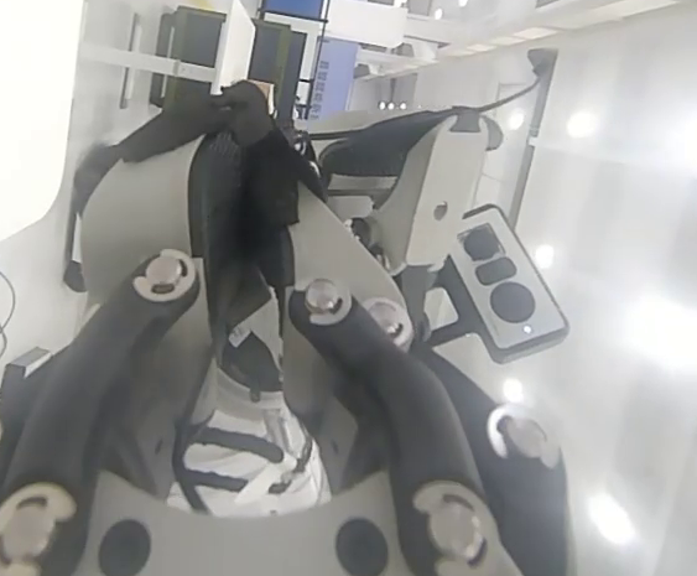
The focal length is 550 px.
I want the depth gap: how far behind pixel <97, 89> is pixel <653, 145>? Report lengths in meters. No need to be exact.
Pixel <653, 145> is 2.9 m farther back.
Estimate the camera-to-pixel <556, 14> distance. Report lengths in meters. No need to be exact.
It's 5.4 m away.
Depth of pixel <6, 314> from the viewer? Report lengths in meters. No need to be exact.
Estimated at 1.9 m.
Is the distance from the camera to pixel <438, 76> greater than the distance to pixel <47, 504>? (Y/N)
Y
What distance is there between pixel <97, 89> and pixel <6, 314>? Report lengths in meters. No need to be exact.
Roughly 0.9 m in a straight line.
